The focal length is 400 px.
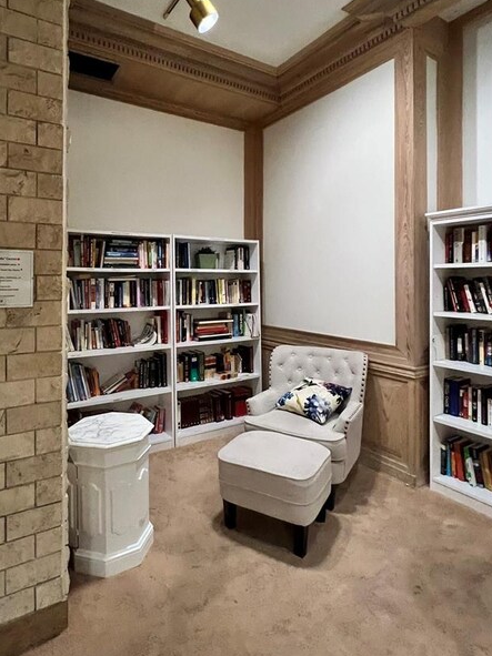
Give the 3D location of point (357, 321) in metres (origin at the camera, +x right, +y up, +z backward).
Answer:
(0.81, 0.08, -3.08)

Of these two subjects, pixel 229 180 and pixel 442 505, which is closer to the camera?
pixel 442 505

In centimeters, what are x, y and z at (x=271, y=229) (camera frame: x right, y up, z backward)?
(23, 97, -375)

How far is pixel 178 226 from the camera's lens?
3.45m

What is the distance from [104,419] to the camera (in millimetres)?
2109

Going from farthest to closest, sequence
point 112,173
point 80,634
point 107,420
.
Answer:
point 112,173 → point 107,420 → point 80,634

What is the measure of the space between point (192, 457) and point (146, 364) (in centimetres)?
80

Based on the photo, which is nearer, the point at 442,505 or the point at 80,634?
the point at 80,634

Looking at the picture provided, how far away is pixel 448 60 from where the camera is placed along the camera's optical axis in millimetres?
2693

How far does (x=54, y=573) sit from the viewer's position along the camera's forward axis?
5.19 feet

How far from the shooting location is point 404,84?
256cm

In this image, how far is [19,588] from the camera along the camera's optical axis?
1.51m

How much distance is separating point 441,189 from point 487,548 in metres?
2.12

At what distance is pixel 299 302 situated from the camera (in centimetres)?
353

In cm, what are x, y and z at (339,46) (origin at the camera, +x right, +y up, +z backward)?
(70, 213, -282)

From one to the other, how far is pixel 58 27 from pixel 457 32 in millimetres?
2687

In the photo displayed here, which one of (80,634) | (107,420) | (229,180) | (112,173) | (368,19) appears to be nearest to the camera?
(80,634)

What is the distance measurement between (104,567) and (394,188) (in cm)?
276

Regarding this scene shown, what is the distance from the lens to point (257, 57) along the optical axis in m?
3.07

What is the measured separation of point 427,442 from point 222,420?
1.61 metres

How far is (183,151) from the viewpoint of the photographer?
3416 mm

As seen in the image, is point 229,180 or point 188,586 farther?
point 229,180

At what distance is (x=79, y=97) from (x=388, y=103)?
7.63 ft
